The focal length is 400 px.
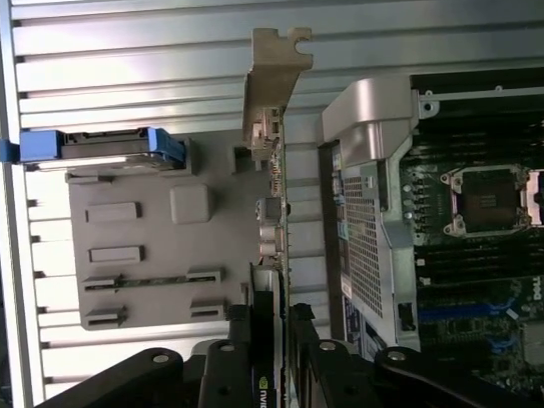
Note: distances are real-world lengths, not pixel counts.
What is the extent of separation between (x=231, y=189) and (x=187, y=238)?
0.237 feet

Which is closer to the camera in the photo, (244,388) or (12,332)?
(244,388)

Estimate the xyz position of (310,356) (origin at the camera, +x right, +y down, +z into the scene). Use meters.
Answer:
(0.010, 0.041, 0.108)

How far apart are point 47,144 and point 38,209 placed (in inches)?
7.64

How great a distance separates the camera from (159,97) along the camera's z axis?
1.407 ft

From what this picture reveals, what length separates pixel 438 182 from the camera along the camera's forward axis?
0.430 meters

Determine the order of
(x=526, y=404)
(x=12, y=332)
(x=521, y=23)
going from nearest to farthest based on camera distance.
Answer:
1. (x=526, y=404)
2. (x=12, y=332)
3. (x=521, y=23)

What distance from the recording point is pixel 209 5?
0.428m

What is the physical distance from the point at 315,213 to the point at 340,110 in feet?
0.494

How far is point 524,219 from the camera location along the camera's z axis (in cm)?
43.4

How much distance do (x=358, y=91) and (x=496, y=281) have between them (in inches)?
11.49

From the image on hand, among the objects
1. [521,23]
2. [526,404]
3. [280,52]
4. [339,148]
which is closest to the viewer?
[526,404]

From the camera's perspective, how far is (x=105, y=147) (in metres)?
0.275

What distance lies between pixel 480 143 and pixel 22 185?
502 millimetres

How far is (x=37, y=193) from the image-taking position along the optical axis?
0.424m

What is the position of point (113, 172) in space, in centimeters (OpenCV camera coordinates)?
(-14.6, -2.9, 35.6)

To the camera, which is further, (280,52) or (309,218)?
(309,218)

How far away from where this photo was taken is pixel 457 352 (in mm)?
438

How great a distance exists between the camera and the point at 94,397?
0.083 m

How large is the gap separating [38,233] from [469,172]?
477mm

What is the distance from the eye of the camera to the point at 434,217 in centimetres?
43.0

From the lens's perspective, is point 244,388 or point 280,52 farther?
point 280,52

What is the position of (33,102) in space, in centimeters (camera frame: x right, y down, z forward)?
(-26.4, -11.3, 42.0)
